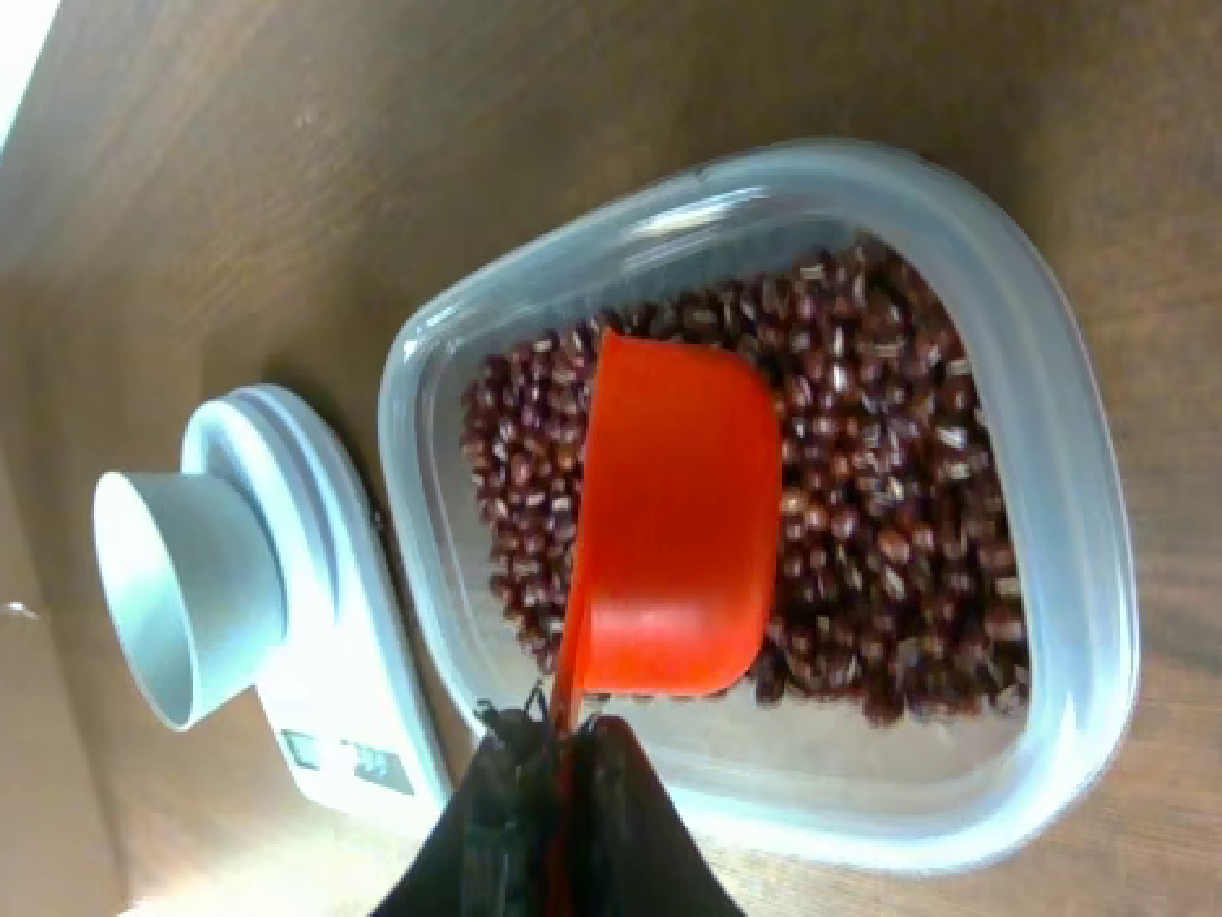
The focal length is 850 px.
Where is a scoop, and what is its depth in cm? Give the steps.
Pixel: (678, 517)
Edges: (656, 695), (702, 346)
Size in the image = sqrt((702 - 656)^2 + (695 - 346)^2) = 352 px
Actual size: about 5.8 cm
Distance = focal length * actual size / size in the image = 850 * 5.8 / 352 = 14.0 cm
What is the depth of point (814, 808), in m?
0.149
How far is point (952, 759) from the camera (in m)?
0.144
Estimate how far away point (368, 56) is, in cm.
32.2
